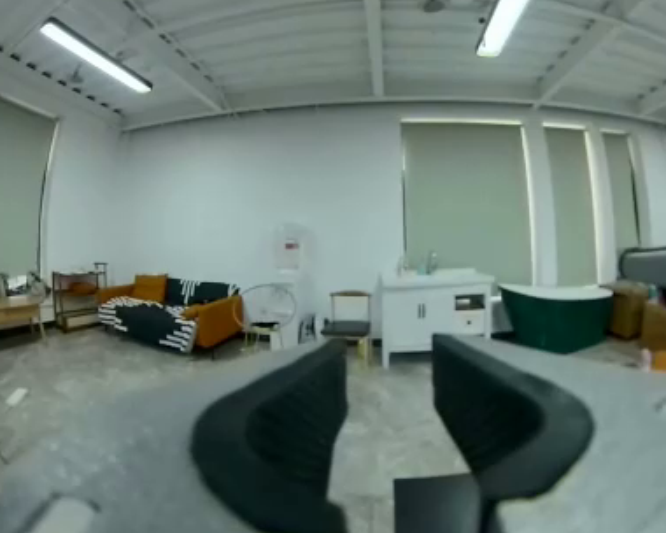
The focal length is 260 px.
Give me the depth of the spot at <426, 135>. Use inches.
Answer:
100.5
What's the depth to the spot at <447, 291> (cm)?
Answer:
216.1
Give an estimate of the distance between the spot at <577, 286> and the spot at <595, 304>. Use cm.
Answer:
81.1
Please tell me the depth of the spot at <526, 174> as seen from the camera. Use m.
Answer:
2.409
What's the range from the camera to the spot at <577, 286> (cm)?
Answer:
236.6
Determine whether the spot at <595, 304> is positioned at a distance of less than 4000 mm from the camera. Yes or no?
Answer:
yes
